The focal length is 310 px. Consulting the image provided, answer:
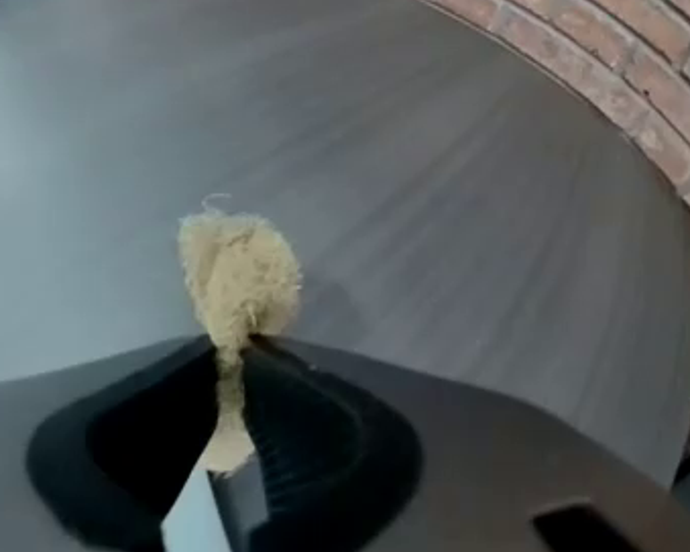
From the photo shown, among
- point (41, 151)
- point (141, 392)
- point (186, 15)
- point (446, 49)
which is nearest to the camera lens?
point (141, 392)

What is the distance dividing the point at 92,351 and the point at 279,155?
7.00 inches

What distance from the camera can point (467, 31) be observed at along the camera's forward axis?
376 millimetres

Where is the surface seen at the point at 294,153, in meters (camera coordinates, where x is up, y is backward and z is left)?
(0.088, -0.212, 0.034)

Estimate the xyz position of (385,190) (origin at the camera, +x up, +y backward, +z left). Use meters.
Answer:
(0.059, -0.221, -0.031)

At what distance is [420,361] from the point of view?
18.6cm

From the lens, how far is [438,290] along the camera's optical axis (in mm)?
204

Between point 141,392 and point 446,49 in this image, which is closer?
point 141,392

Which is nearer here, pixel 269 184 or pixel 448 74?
pixel 269 184

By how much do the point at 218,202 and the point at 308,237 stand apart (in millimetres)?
62

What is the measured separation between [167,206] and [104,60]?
8.75 inches

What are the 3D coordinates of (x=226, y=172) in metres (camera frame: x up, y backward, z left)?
(0.070, -0.191, 0.079)

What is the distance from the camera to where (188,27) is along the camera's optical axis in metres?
0.244

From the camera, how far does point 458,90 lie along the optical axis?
29.9cm

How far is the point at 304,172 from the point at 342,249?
0.206ft

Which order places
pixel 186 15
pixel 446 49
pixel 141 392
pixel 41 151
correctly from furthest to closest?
pixel 446 49
pixel 186 15
pixel 41 151
pixel 141 392

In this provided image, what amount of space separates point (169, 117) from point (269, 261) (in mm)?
181

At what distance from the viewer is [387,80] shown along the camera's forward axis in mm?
276

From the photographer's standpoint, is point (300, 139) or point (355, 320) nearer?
point (355, 320)

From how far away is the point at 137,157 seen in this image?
0.573 feet

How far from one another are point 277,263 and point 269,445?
0.205 ft

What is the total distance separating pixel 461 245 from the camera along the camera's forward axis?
222mm

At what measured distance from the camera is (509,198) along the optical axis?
253 millimetres
